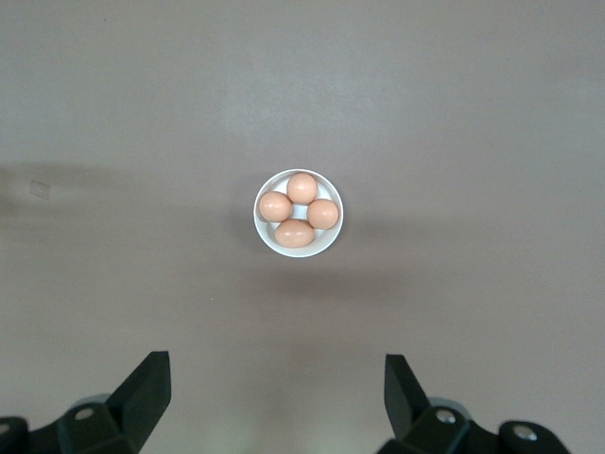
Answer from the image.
ok so the surface at (188, 304) and the surface at (492, 96), which one is further away from the camera in this shot -> surface at (188, 304)
Guess how far the bowl at (260, 231) is from the lens. I need it in cm. -> 49.9
Give the depth of the surface at (588, 100) relative to the camera. I need it in cm. -> 49.0
